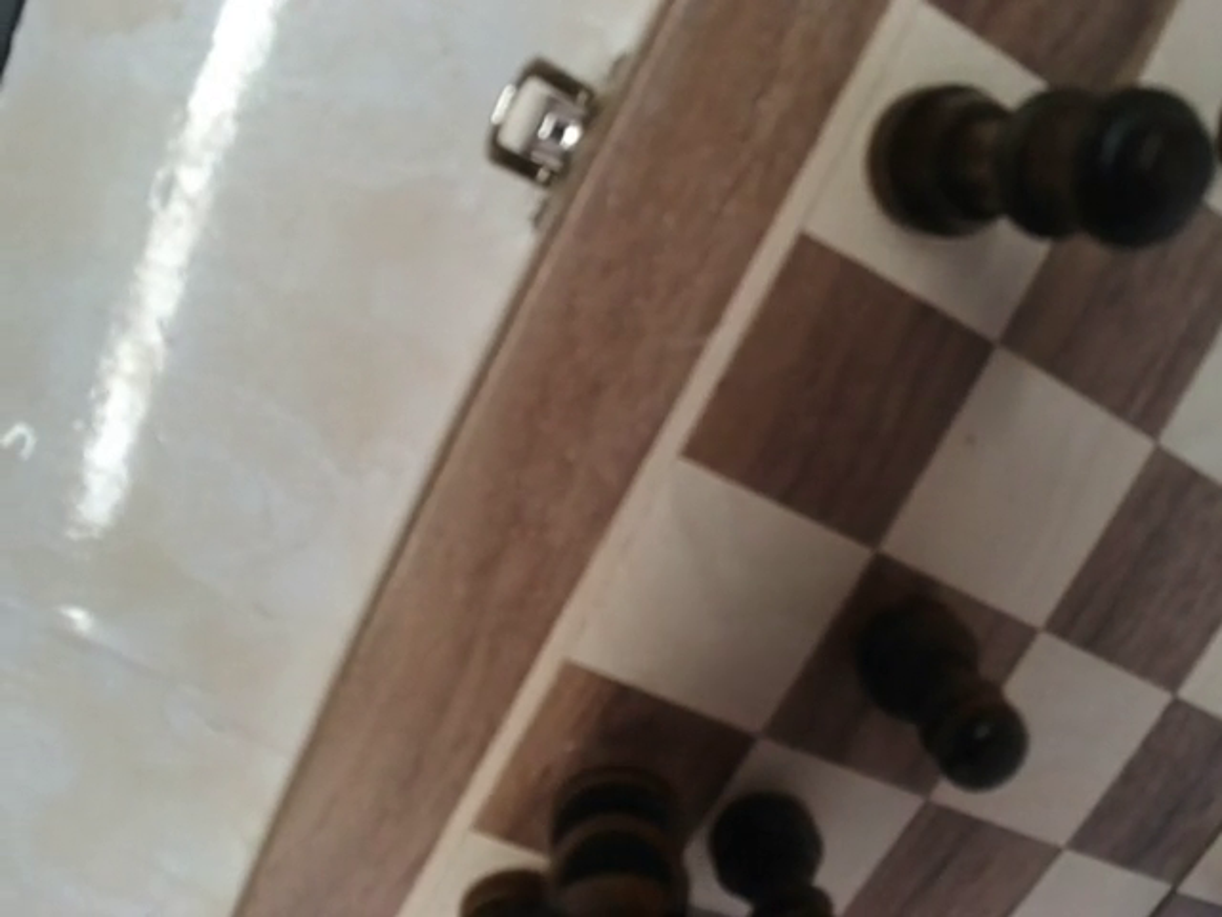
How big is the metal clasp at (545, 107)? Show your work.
Real size ≈ 1.4 cm
Edges: (513, 171), (564, 71)
Size in pixels = sqrt((564 - 513)^2 + (171 - 71)^2) = 112 px
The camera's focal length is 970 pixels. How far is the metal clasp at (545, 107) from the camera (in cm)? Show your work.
Depth = focal length * real size / size in pixels = 970 * 1.4 / 112 = 12.1 cm
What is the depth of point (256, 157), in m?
0.126
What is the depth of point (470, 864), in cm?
13.4
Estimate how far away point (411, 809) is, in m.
0.130
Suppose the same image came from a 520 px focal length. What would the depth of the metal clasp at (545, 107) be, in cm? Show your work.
Depth = focal length * real size / size in pixels = 520 * 1.4 / 112 = 6.5 cm
